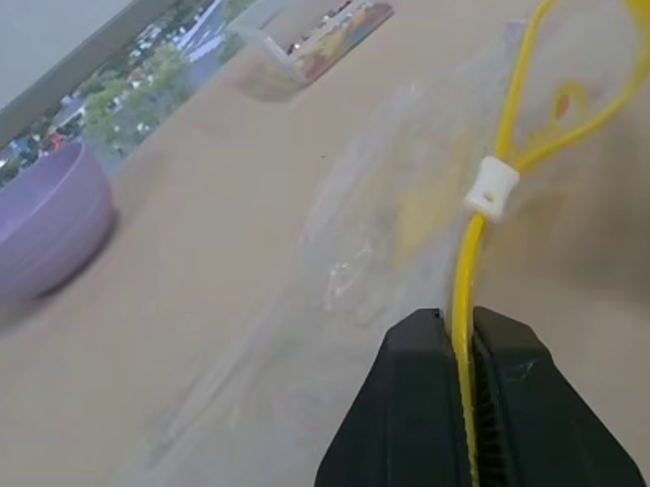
(1) Could you figure out which of pixel (x=156, y=437) and pixel (x=599, y=229) is farther away?
Solution: pixel (x=156, y=437)
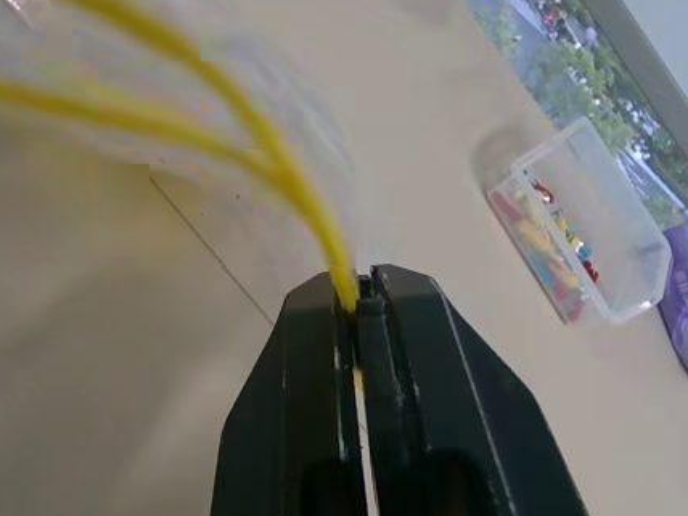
(2) Could you figure out which of pixel (x=0, y=203) and pixel (x=447, y=127) is farther away?
Solution: pixel (x=447, y=127)
